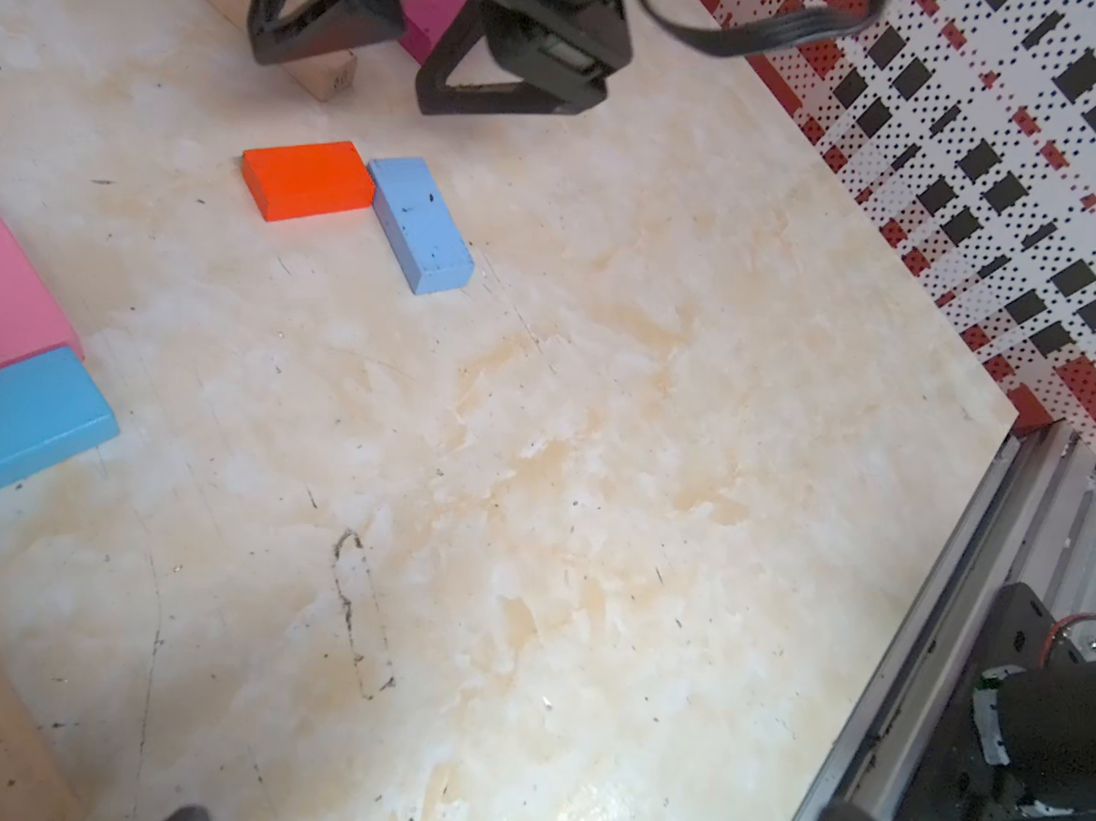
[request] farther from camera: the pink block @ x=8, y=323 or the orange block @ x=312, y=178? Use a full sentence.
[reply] Checking the pink block @ x=8, y=323 against the orange block @ x=312, y=178, the farther from the camera turns out to be the orange block.
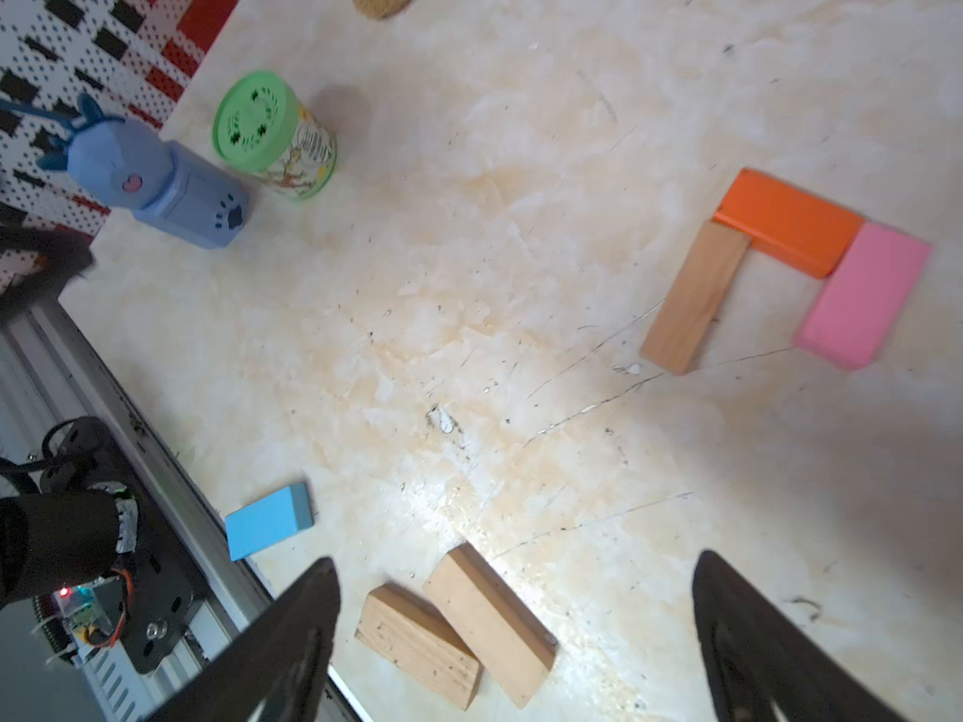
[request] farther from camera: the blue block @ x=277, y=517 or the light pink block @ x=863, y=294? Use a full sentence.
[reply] Checking the blue block @ x=277, y=517 against the light pink block @ x=863, y=294, the farther from the camera turns out to be the blue block.
